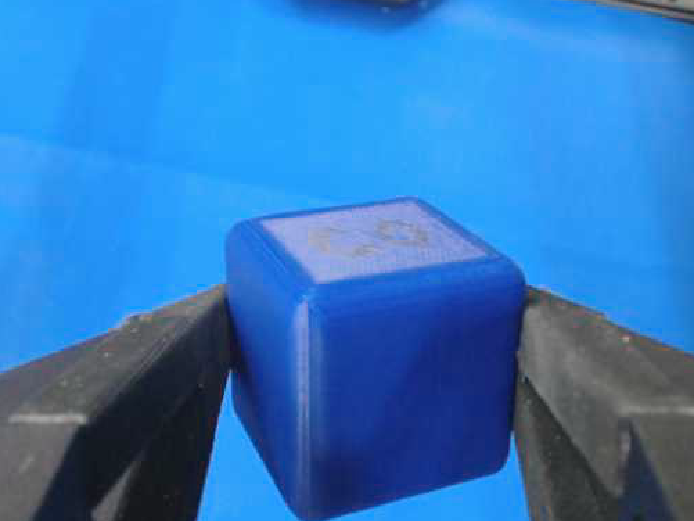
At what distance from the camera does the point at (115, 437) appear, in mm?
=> 100
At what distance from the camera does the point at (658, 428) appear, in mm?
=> 90
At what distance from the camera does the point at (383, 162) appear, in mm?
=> 573
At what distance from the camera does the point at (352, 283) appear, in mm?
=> 130
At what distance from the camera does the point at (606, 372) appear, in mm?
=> 107
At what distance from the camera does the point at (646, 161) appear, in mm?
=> 616
